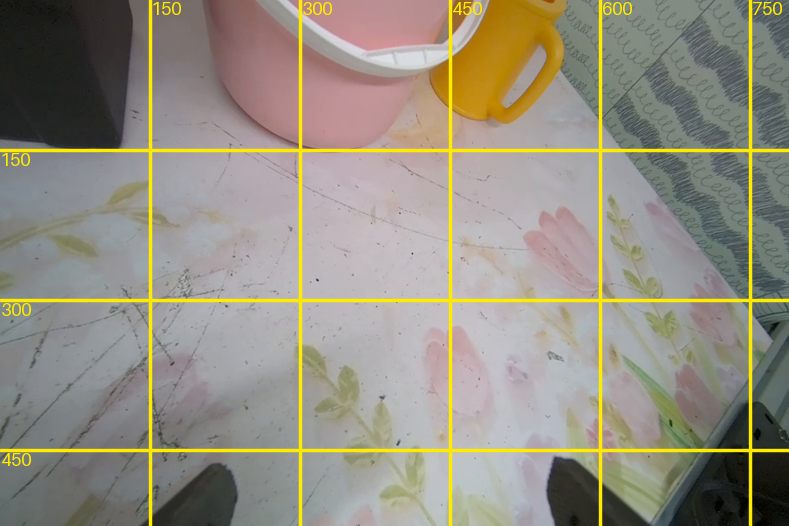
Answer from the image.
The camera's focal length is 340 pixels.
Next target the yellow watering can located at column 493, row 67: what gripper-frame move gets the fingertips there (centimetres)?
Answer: right by 10.8cm, up by 12.6cm, forward by 35.2cm
